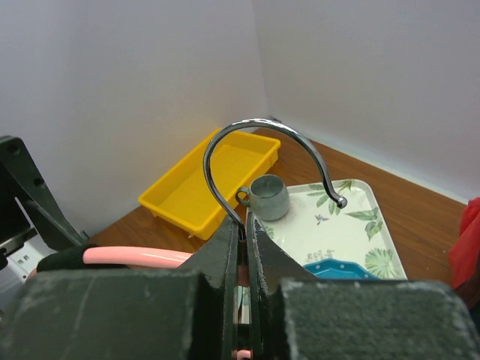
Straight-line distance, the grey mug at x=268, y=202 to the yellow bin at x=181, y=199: 12.0 inches.
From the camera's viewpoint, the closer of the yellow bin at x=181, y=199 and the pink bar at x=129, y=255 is the pink bar.
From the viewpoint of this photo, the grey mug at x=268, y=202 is 26.2 inches away.
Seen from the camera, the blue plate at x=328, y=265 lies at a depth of 22.7 inches.
